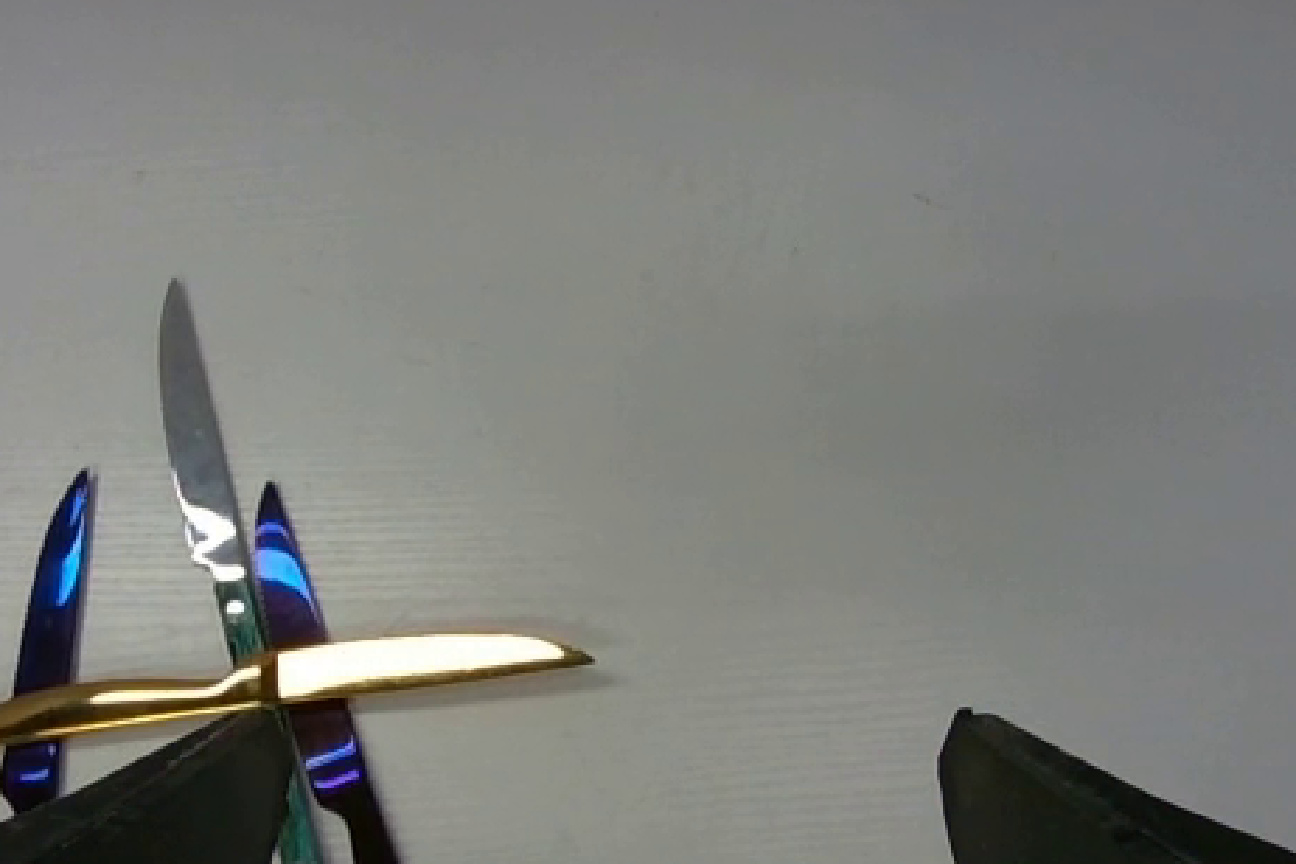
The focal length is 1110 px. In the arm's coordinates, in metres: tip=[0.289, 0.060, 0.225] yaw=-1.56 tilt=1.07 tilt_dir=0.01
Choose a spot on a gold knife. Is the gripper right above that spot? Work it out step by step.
Gold knife: at (430, 657)
Where the gripper would land: (626, 791)
Error right in the picture ~ -0.066 m
Error up in the picture ~ 0.045 m
Picture right, in the arm's axes = (cos(yaw), sin(yaw)) = (cos(-1.56), sin(-1.56)) = (0.011, -1.000)
Picture up, in the arm's axes = (-sin(yaw), cos(yaw)) = (1.000, 0.011)
Move = error right * picture right + error up * picture up = -0.066 * (0.011, -1.000) + 0.045 * (1.000, 0.011) = (0.044, 0.066) m
Goal = tip + move = (0.289, 0.060) + (0.044, 0.066) = (0.333, 0.126) m
Distance to move = sqrt(0.044**2 + 0.066**2) = 0.079 m
Lined up (within 0.02 m)? 0.079 >= 0.02, so no
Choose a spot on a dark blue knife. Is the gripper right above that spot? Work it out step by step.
Dark blue knife: at (287, 593)
Where the gripper would land: (626, 791)
Error right in the picture ~ -0.117 m
Error up in the picture ~ 0.068 m
Picture right, in the arm's axes = (cos(yaw), sin(yaw)) = (cos(-1.56), sin(-1.56)) = (0.011, -1.000)
Picture up, in the arm's axes = (-sin(yaw), cos(yaw)) = (1.000, 0.011)
Move = error right * picture right + error up * picture up = -0.117 * (0.011, -1.000) + 0.068 * (1.000, 0.011) = (0.067, 0.118) m
Goal = tip + move = (0.289, 0.060) + (0.067, 0.118) = (0.356, 0.178) m
Distance to move = sqrt(0.067**2 + 0.118**2) = 0.136 m
Lined up (within 0.02 m)? 0.136 >= 0.02, so no
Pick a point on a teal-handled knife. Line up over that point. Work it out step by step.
Teal-handled knife: at (194, 439)
Where the gripper would land: (626, 791)
Error right in the picture ~ -0.155 m
Error up in the picture ~ 0.126 m
Picture right, in the arm's axes = (cos(yaw), sin(yaw)) = (cos(-1.56), sin(-1.56)) = (0.011, -1.000)
Picture up, in the arm's axes = (-sin(yaw), cos(yaw)) = (1.000, 0.011)
Move = error right * picture right + error up * picture up = -0.155 * (0.011, -1.000) + 0.126 * (1.000, 0.011) = (0.124, 0.156) m
Goal = tip + move = (0.289, 0.060) + (0.124, 0.156) = (0.413, 0.216) m
Distance to move = sqrt(0.124**2 + 0.156**2) = 0.199 m
Lined up before moving (within 0.02 m)? 0.199 >= 0.02, so no
